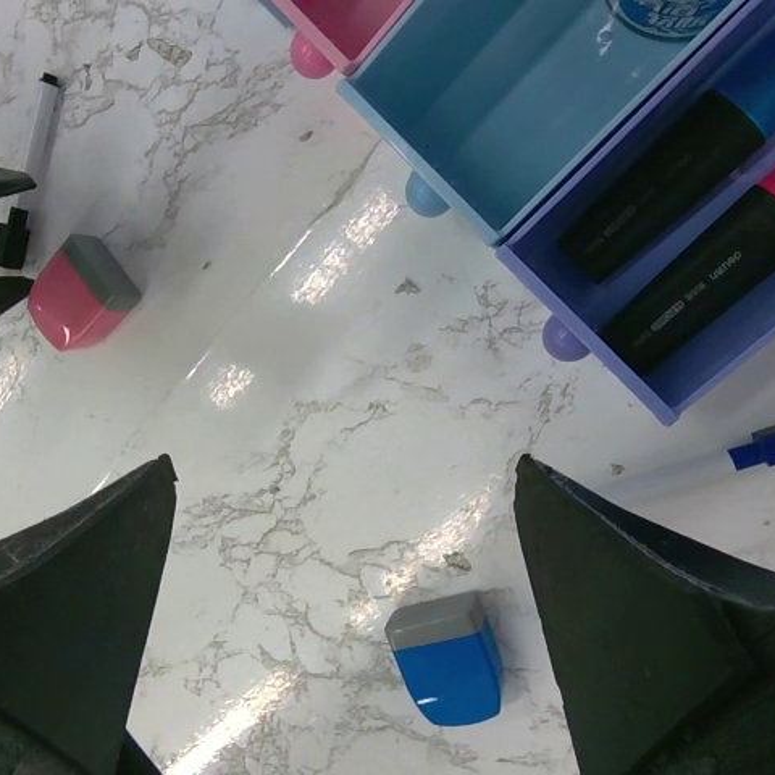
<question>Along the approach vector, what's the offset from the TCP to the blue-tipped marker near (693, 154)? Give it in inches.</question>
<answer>Approx. 5.0 inches.</answer>
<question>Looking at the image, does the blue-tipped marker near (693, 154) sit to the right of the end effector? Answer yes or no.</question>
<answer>yes</answer>
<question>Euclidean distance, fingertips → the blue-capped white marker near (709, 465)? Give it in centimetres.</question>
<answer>18.0 centimetres away.</answer>
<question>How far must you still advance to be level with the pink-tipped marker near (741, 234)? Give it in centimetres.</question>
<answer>10.5 centimetres forward.</answer>
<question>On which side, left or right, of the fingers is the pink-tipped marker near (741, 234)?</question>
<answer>Hmm, right.</answer>
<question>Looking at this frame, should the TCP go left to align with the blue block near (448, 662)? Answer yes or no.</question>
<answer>no</answer>
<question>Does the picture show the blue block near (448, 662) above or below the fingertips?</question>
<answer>The blue block near (448, 662) appears below the fingertips in the picture.</answer>
